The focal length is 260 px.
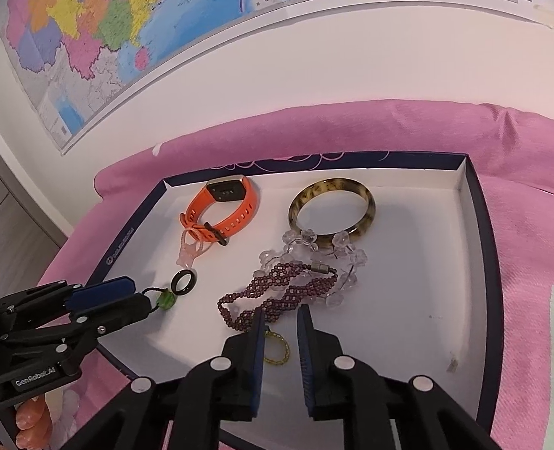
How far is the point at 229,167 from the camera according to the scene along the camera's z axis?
0.751 feet

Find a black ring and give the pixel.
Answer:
(184, 282)

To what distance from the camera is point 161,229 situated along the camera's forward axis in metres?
0.25

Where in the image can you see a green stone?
(276, 350)

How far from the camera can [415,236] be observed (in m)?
0.14

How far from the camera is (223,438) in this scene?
0.08 meters

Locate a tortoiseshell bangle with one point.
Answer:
(332, 213)

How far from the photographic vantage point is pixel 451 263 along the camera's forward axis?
122 mm

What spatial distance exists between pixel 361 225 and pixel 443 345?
0.09m

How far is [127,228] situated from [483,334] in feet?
0.98

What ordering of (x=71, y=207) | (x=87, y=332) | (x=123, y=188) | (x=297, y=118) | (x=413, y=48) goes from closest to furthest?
(x=87, y=332) → (x=413, y=48) → (x=297, y=118) → (x=123, y=188) → (x=71, y=207)

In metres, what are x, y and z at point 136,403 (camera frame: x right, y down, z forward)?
(-0.040, 0.048, 0.051)

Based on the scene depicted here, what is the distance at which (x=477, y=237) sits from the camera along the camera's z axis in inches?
4.40

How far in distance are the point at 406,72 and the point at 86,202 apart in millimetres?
927

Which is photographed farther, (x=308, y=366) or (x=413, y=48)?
(x=413, y=48)

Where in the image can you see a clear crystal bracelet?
[319,251]

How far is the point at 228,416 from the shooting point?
5.8cm

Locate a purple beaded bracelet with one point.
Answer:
(277, 293)

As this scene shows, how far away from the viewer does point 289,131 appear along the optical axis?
0.827 feet

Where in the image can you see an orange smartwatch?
(224, 209)

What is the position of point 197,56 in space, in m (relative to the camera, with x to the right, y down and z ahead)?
(-0.089, -0.195, 0.239)

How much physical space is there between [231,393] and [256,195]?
164 millimetres

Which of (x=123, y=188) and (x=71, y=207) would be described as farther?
(x=71, y=207)
